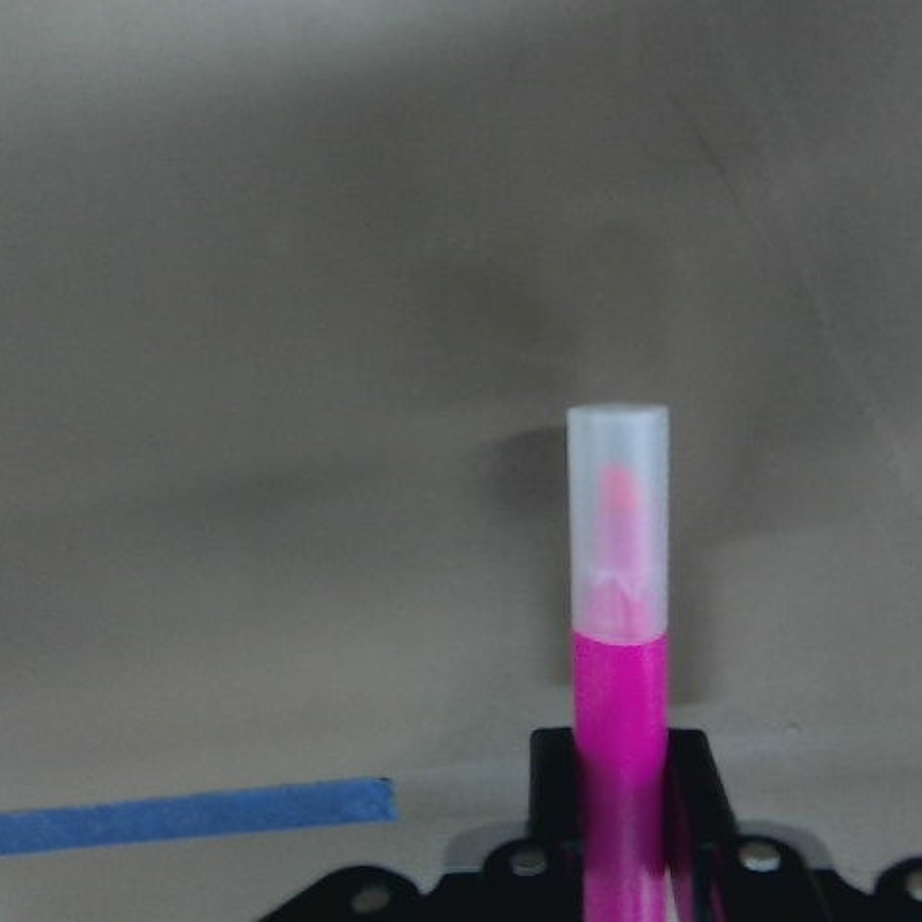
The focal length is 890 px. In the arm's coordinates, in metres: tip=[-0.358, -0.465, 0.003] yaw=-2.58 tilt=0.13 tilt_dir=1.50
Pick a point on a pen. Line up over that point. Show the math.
Pen: pixel (617, 440)
Going straight down, the gripper lands at: (617, 783)
Gap right in the image: about 0.000 m
Gap up in the image: about 0.064 m
Image right, in the arm's axes = (cos(yaw), sin(yaw)) = (cos(-2.58), sin(-2.58)) = (-0.846, -0.533)
Image up, in the arm's axes = (-sin(yaw), cos(yaw)) = (0.533, -0.846)
Move = gap right * image right + gap up * image up = 0.000 * (-0.846, -0.533) + 0.064 * (0.533, -0.846) = (0.034, -0.054) m
New position = tip + move = (-0.358, -0.465) + (0.034, -0.054) = (-0.324, -0.519) m
Length of the move = sqrt(0.034^2 + (-0.054)^2) = 0.064 m
Lined up already (within 0.02 m)? 0.064 >= 0.02, so no
